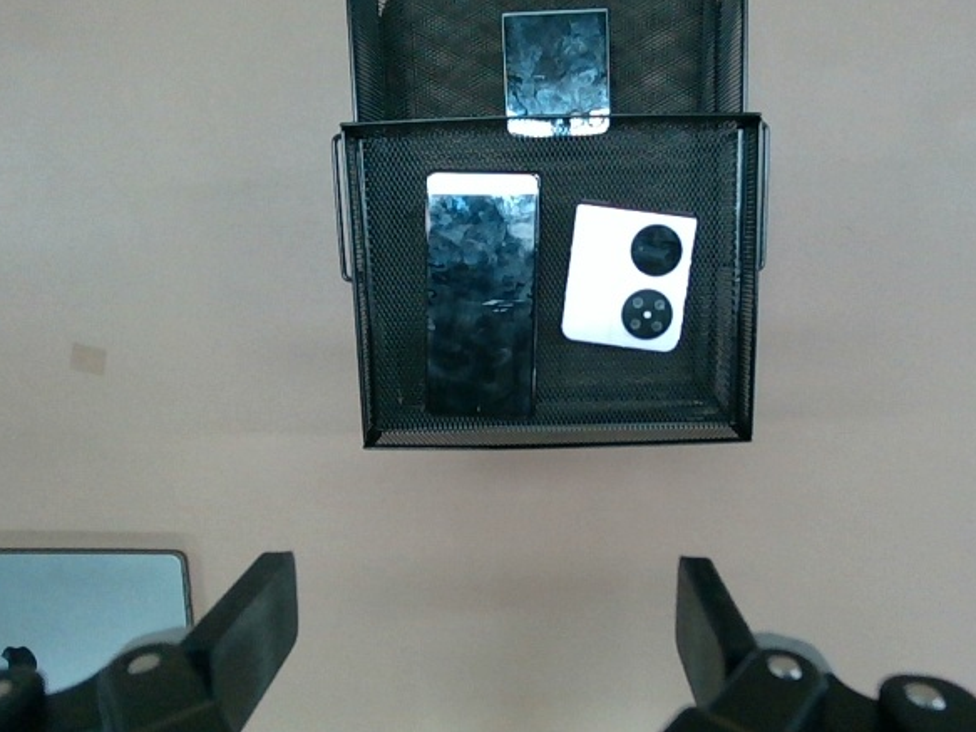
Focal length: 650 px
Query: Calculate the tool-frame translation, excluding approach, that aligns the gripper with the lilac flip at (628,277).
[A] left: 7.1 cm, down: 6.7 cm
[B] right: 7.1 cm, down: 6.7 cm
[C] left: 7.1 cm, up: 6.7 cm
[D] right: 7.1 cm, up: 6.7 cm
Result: D
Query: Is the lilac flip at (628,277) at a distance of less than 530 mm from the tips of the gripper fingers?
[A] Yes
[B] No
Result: A
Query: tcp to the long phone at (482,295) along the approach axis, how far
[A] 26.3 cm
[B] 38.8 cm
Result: A
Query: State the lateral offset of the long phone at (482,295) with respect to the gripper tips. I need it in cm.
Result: left: 2.0 cm
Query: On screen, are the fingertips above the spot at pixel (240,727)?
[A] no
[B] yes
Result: B
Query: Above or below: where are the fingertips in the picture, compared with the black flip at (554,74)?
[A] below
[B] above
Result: A
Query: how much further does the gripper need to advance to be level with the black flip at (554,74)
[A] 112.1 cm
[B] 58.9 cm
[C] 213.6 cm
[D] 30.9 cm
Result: D
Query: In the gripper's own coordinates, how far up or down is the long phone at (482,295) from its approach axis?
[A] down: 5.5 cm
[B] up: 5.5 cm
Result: B
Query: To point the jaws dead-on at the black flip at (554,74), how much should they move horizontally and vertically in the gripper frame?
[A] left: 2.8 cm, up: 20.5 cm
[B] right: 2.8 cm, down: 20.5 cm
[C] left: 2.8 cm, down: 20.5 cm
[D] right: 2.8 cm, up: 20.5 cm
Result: D
